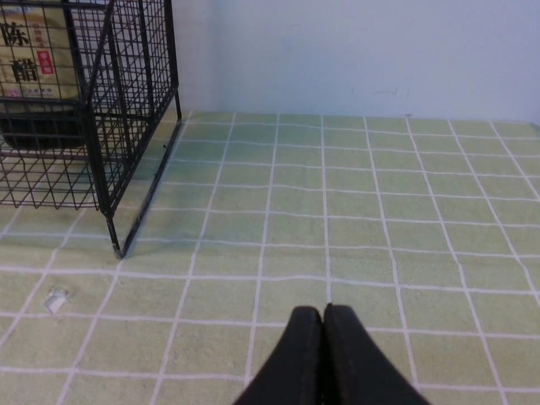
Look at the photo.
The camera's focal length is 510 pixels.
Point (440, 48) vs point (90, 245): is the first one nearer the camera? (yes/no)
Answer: No
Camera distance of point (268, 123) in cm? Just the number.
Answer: 58.0
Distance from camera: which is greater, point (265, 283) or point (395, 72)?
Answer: point (395, 72)
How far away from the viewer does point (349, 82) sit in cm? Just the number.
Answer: 57.4
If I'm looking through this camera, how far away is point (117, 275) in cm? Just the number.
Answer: 36.4
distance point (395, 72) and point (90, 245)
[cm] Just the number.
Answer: 36.9
